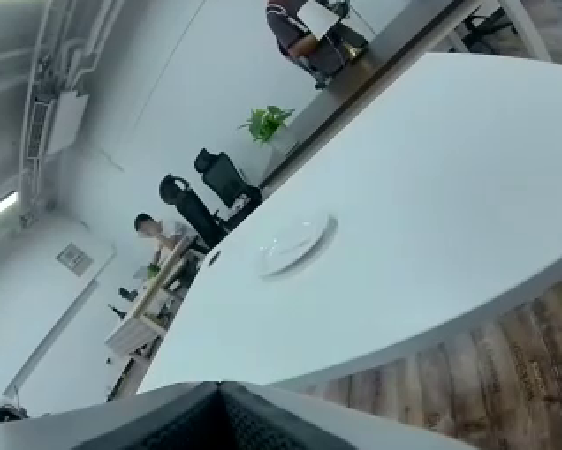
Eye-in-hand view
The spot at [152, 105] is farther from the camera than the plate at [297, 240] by 262 cm.
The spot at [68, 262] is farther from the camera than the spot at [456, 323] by 362 cm.
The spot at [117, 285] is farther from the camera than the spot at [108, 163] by 70 cm.
